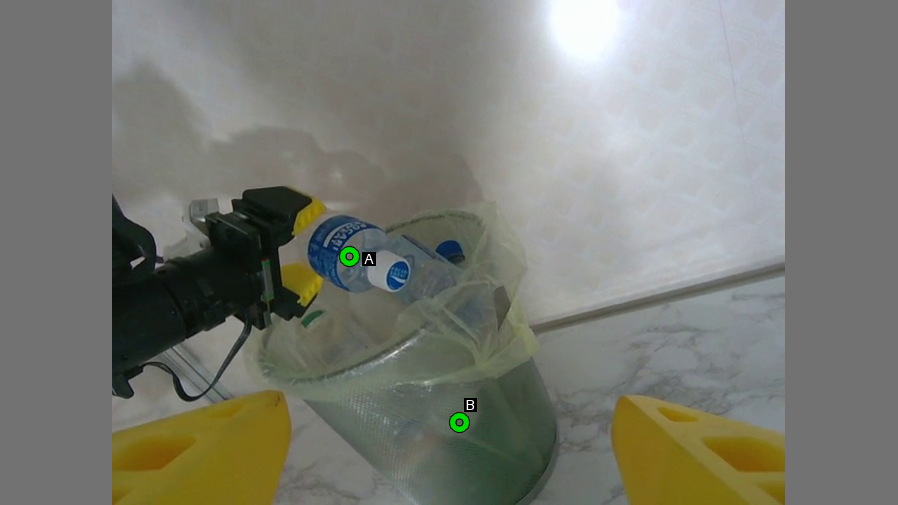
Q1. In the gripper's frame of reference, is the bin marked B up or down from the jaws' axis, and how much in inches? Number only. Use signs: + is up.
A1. -8.6

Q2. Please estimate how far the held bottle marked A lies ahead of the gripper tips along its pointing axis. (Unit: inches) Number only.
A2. 9.9

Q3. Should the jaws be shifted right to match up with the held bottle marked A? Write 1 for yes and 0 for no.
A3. 0

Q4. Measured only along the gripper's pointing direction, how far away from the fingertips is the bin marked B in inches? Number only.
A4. 8.1

